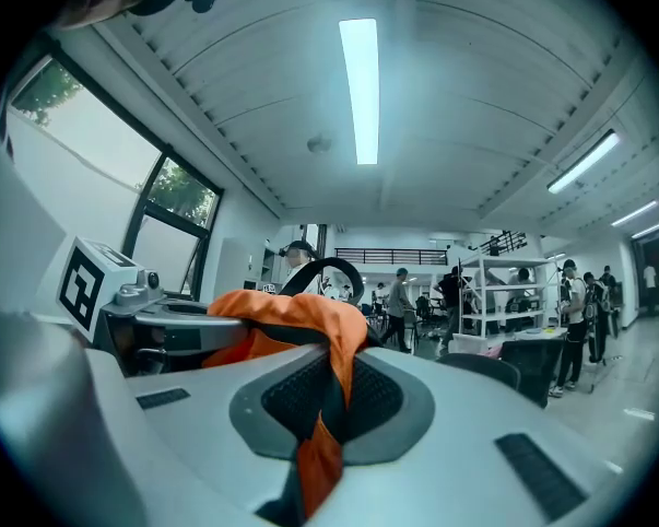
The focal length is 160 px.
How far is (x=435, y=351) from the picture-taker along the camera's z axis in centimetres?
254.5

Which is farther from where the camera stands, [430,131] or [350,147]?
[350,147]

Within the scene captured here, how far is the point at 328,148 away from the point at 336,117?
1.281 feet

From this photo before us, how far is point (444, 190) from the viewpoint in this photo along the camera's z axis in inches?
80.92

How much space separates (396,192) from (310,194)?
1362 mm

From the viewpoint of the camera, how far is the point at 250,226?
233.0cm

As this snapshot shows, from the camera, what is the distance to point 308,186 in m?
2.392

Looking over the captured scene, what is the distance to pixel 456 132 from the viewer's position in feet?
3.707

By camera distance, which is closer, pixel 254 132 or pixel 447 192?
pixel 254 132

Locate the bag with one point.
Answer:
(333,374)

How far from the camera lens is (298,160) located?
6.106ft

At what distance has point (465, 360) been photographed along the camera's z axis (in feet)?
1.262

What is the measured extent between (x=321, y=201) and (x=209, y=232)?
1827 millimetres

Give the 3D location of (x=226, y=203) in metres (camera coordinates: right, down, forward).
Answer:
(-1.373, -0.792, 1.941)

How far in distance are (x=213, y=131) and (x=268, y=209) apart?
1539 mm

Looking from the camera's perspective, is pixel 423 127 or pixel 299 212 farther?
pixel 299 212

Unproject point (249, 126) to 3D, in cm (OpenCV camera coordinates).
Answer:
(-84.9, -143.9, 134.6)

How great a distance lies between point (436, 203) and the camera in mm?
2407
